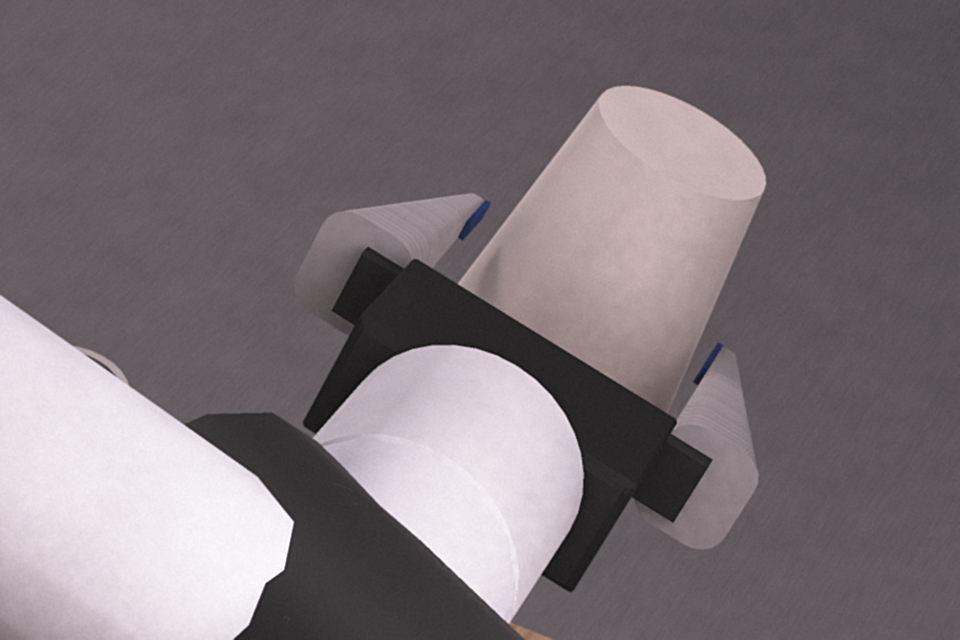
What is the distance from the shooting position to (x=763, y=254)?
2842 mm

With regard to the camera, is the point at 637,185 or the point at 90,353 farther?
the point at 90,353

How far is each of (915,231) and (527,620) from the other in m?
0.66

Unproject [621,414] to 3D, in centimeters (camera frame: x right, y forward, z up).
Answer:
(4.2, 89.0, -2.8)

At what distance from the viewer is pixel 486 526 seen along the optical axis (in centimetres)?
78.9

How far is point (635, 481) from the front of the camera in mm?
862

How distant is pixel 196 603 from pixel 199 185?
222.9 cm

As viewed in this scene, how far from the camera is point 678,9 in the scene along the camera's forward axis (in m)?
3.17

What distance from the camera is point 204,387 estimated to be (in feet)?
8.77

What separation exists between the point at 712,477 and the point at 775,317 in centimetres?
186.2

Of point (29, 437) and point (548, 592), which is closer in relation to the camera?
point (29, 437)

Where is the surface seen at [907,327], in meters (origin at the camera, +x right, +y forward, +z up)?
(0.396, 2.760, -0.007)

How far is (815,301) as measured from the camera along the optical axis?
2787mm

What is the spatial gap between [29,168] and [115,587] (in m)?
2.27

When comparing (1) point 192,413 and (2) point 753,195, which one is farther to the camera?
(1) point 192,413

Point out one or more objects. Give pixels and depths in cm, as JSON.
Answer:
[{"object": "cup", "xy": [626, 239], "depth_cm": 97.1}]

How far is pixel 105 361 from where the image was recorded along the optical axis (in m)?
1.18

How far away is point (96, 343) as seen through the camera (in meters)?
2.72
